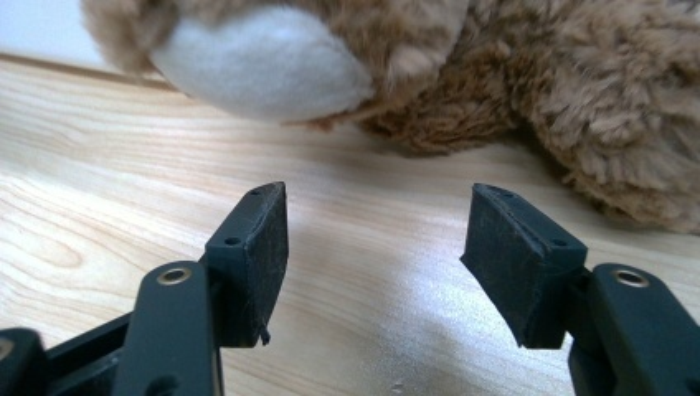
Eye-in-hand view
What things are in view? A brown and white plush toy and two black gripper fingers are in view.
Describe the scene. A fluffy brown plush toy with a pale patch lies across the top of the photo on a light wood-grain surface. Two black gripper fingers reach in from the bottom, held open with nothing between them. Light reflects off the surface between the fingers.
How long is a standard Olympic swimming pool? 50 metres
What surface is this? A light wood-grain surface
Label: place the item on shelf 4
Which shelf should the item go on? Shelf 4
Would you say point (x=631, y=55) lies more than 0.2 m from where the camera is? no
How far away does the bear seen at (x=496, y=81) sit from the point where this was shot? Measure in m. 0.138
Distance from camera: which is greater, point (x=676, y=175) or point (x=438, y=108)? point (x=438, y=108)
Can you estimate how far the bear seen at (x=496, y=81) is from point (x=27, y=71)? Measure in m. 0.294
